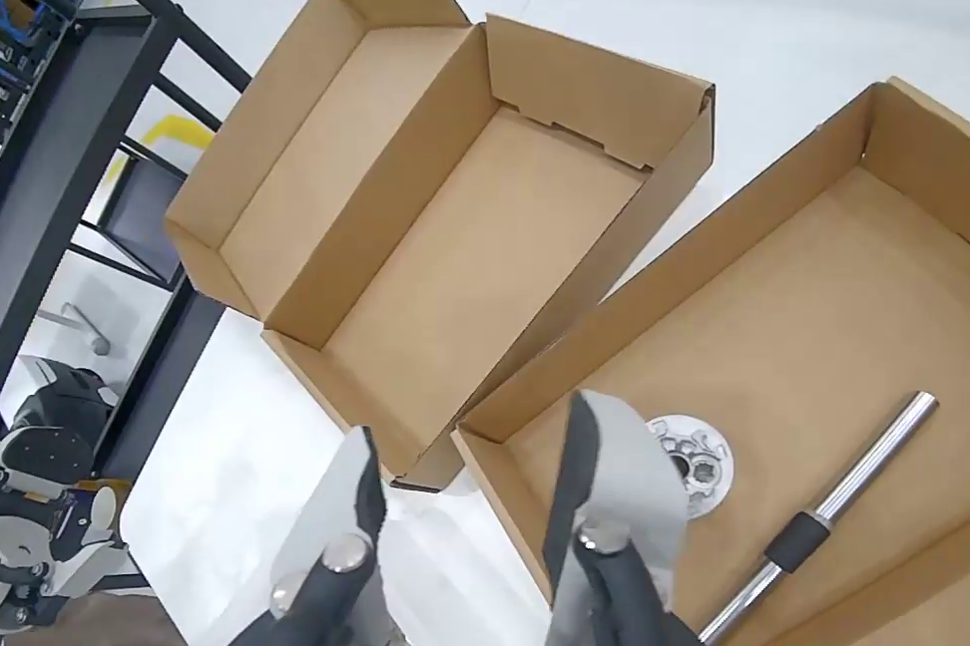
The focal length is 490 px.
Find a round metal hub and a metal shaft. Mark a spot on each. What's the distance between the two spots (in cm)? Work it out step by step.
Round metal hub: at (695, 469), depth ≈ 26.9 cm
Metal shaft: at (822, 520), depth ≈ 26.2 cm
Gap in the image plane ≈ 7.6 cm
Depth gap = 26.9 - 26.2 = 0.7 cm
Total distance = √(gap in the image plane² + depth gap²) = √(7.6² + 0.7²) = 7.6 cm
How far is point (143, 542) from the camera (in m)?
0.536
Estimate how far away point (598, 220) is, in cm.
37.4
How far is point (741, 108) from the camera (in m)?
0.356
